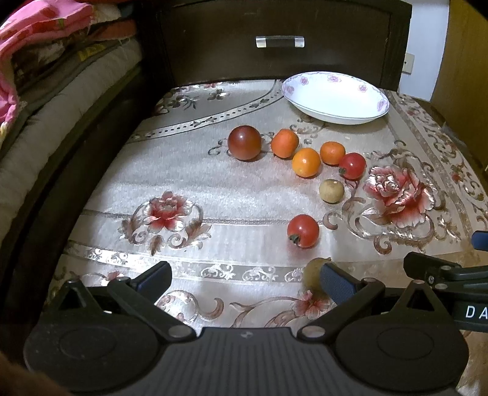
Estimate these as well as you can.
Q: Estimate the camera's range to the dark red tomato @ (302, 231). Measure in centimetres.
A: 18.0cm.
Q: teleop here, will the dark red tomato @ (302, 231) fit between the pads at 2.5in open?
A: Yes.
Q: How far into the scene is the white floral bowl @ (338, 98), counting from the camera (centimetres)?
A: 33.9cm.
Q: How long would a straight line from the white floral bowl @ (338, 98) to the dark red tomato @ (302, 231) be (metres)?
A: 0.291m.
